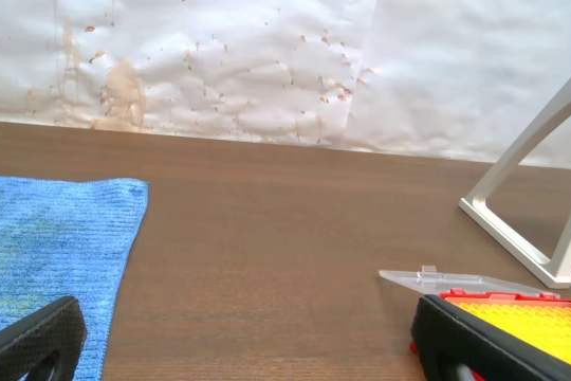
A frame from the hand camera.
Operator: What lateral offset do the fingertips have to make up to be aligned with the cloth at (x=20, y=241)? Measure in millimeters. Leave out the unit. Use signs: + is right.
Robot: -228
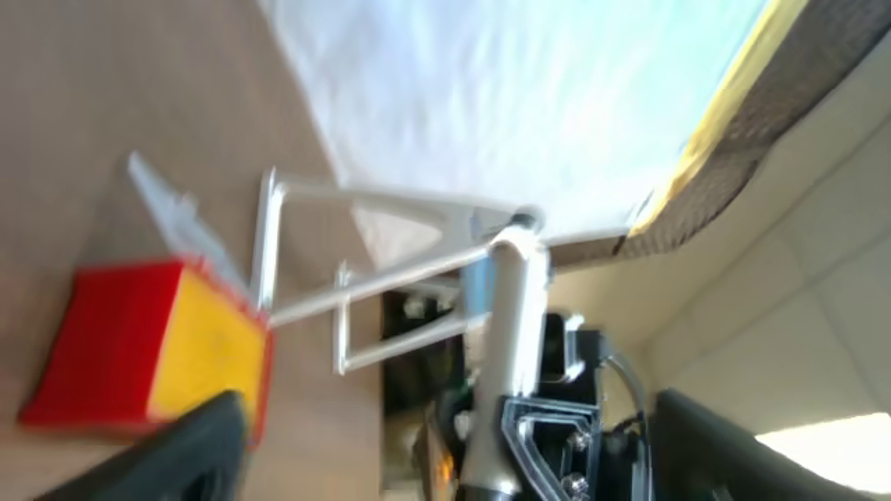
Operator: What lateral offset do the fingertips have to make up to be aligned with the orange tip box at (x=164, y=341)? Measure in millimeters. Leave out the unit. Positive means right.
Robot: -139
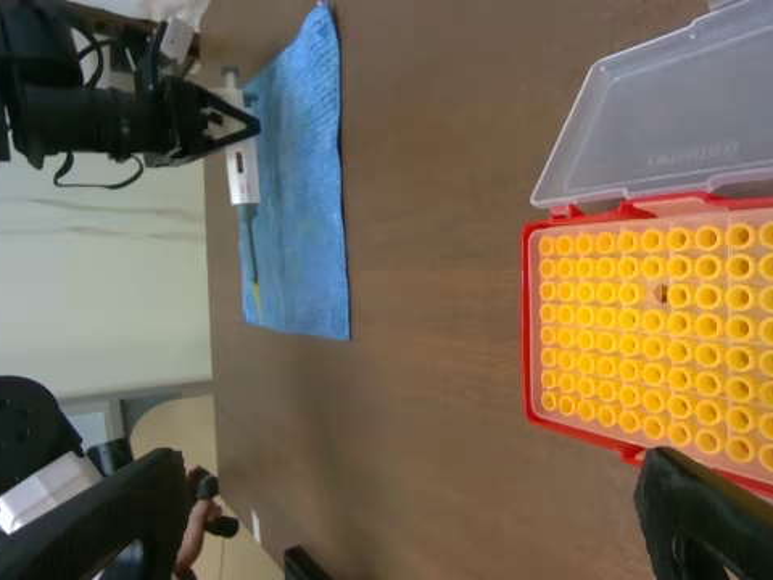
Operator: What lateral offset do the fingertips have to make up to be aligned with the orange tip box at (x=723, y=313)? Measure in millimeters. Leave out the unit. Use signs: + is right.
Robot: 93
